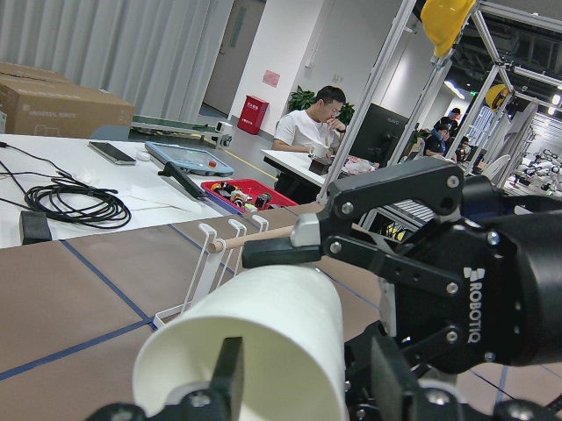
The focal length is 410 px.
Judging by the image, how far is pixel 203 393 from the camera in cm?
11.1

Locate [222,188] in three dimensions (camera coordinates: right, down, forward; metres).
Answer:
(-0.203, -0.081, 1.362)

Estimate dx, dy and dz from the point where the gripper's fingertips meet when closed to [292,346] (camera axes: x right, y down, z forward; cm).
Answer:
(-0.9, -0.9, -1.2)

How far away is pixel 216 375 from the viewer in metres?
0.125

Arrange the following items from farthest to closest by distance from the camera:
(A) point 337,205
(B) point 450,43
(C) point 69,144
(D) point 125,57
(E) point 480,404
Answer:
1. (D) point 125,57
2. (B) point 450,43
3. (C) point 69,144
4. (E) point 480,404
5. (A) point 337,205

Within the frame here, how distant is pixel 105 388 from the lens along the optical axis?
1.541 ft

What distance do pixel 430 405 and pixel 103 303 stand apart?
0.579m

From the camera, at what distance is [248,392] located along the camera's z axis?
0.164 m

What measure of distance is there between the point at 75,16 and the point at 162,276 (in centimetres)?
346.1

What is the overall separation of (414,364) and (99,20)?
403.8 cm

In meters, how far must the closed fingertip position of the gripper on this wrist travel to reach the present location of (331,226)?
0.058

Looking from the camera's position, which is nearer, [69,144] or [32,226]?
[32,226]

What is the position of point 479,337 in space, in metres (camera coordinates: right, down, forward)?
(0.097, 0.062, 0.201)

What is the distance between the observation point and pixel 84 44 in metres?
3.480

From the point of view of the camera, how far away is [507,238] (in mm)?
187

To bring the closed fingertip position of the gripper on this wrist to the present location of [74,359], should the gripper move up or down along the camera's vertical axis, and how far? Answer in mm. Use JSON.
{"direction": "down", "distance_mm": 120}

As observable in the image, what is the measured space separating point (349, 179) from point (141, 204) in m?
1.007

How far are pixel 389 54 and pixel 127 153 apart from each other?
93.3cm

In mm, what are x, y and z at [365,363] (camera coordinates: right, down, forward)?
(42, 77, 206)

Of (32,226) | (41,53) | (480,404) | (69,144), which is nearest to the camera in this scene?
(480,404)

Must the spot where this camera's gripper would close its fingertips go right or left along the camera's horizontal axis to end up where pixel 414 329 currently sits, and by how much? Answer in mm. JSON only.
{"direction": "right", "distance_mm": 52}

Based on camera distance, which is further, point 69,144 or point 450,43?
point 450,43

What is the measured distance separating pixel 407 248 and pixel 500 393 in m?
0.751

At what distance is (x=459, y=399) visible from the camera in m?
0.112

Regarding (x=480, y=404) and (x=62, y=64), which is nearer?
(x=480, y=404)

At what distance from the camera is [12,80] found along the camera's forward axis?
265.5 centimetres

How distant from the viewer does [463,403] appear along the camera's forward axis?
112mm
